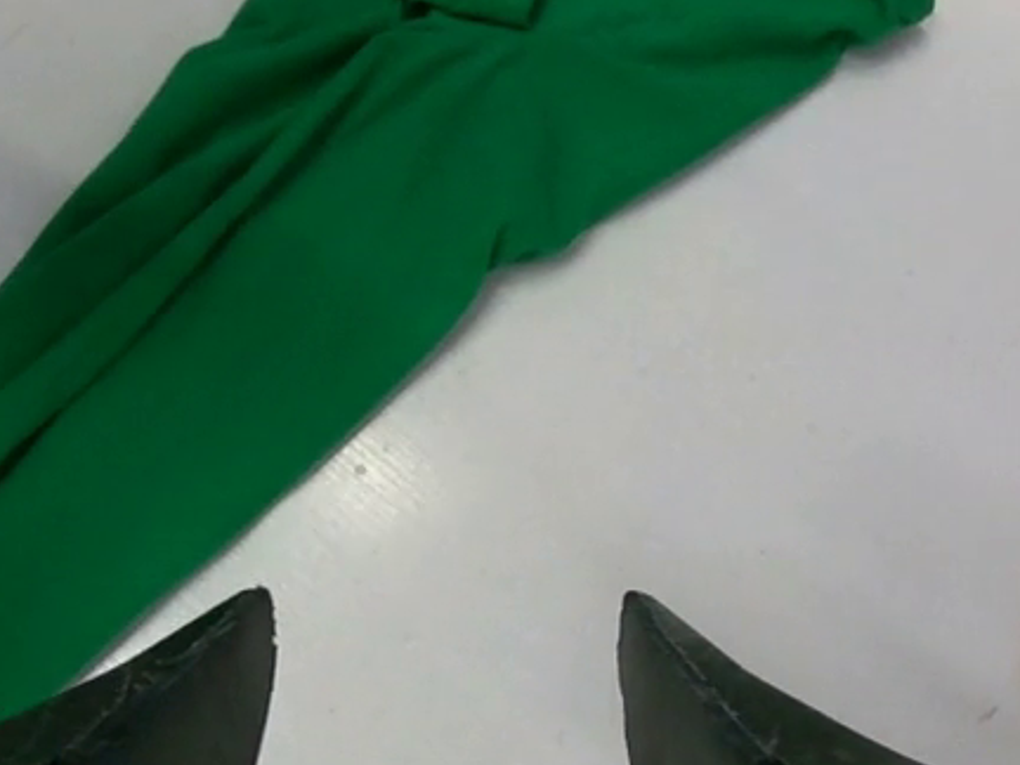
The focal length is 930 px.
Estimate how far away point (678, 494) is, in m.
0.380
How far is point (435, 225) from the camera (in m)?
0.379
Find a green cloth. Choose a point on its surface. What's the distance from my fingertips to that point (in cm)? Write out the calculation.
Where the fingertips would meet: at (443, 613), depth ≈ 14.9 cm
Green cloth: at (419, 112), depth ≈ 38.6 cm
Ahead = object depth - fingertip depth = 38.6 - 14.9 = 23.7 cm
Right of the fingertips ≈ -1.9 cm
Down from the fingertips ≈ -17.9 cm
Straight-line distance = √(ahead² + right² + down²) = √(23.7² + (-1.9)² + (-17.9)²) = 29.8 cm
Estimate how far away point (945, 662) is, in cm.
37.3
